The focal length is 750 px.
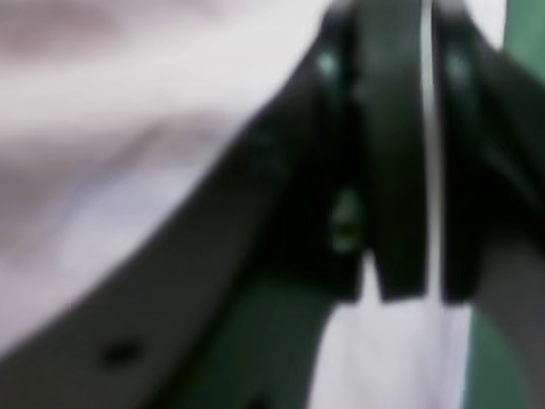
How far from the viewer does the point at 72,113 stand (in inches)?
7.00

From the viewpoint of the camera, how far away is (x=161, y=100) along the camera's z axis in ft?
0.575

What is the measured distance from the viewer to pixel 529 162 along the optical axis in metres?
0.079

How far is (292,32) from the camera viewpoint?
172mm

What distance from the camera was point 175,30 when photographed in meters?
0.177

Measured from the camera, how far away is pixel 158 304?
69mm

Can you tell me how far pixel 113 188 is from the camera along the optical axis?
0.174m

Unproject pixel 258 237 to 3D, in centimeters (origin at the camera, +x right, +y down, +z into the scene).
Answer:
(-0.1, 0.3, 7.6)

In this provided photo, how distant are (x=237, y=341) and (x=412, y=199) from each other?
0.116 feet

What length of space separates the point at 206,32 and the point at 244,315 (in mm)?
116

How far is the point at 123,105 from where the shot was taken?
0.177 metres

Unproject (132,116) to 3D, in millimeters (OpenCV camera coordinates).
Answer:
(-30, -20, 176)

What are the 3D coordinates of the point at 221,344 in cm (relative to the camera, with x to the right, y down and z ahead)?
(-0.4, 1.1, 6.7)

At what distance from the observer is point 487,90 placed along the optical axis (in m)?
0.091
